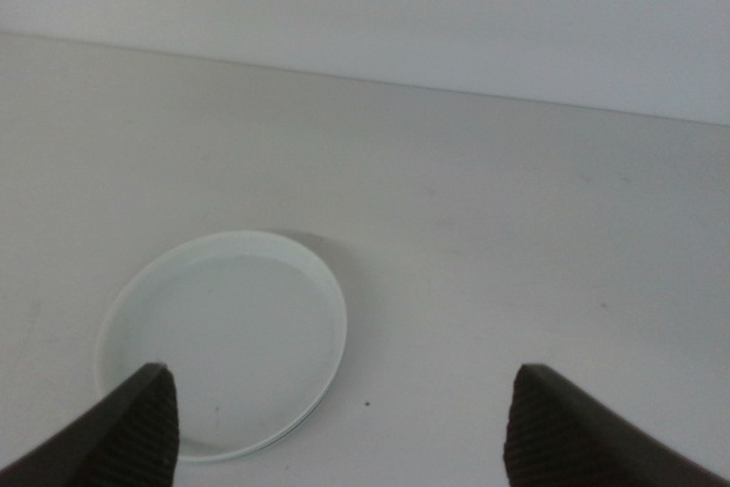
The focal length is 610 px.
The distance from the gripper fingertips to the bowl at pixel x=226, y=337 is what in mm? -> 369 mm
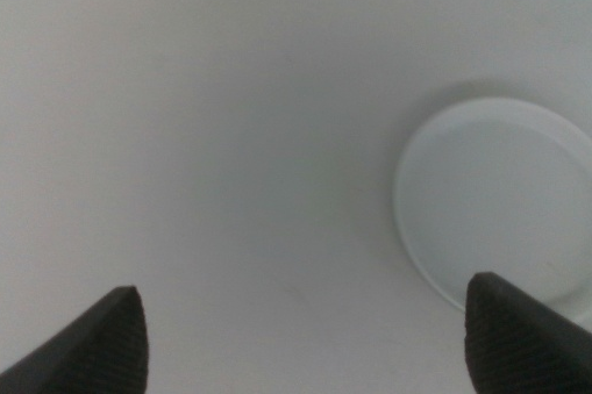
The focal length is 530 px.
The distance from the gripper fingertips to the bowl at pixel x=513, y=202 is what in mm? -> 386 mm
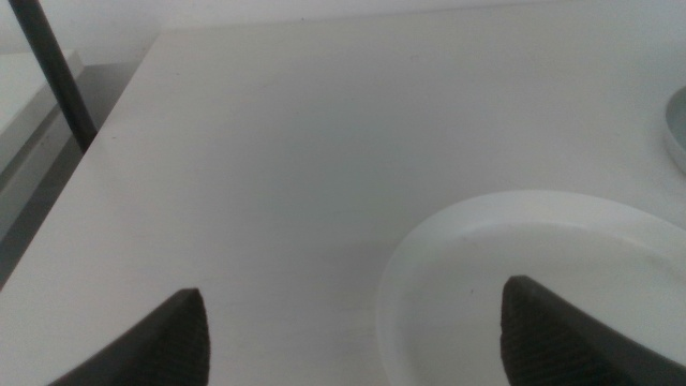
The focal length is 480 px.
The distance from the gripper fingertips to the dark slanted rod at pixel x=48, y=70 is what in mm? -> 362 mm
